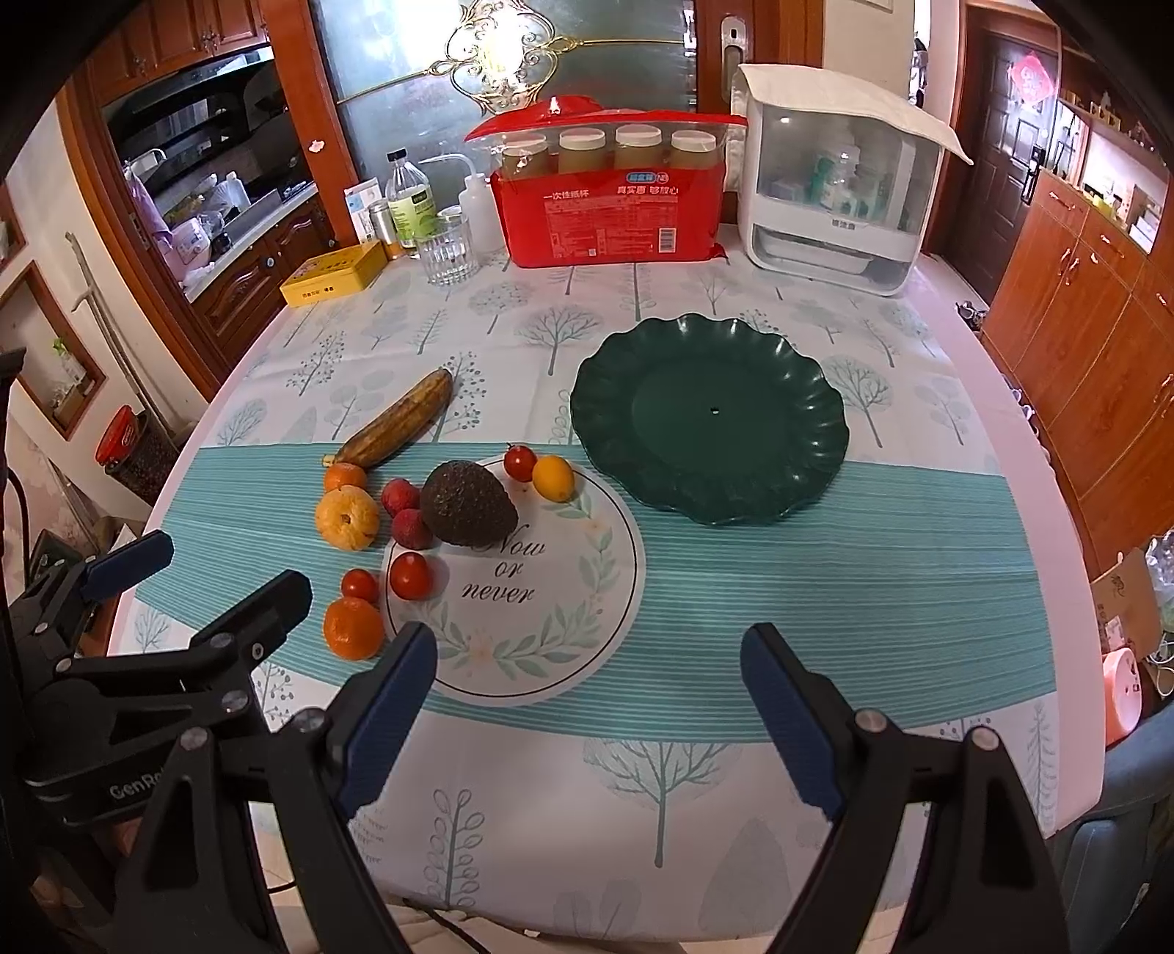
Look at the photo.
Q: Would the red cherry tomato @ (409, 574) survive a crop that discards the left half of the image?
A: no
Q: When adding a border on one side to centre the red cherry tomato @ (409, 574), which side is left without a border, right or left?
A: right
Q: If a label said the dark avocado is longer than the dark green scalloped plate @ (711, 422), would the label be inaccurate?
A: yes
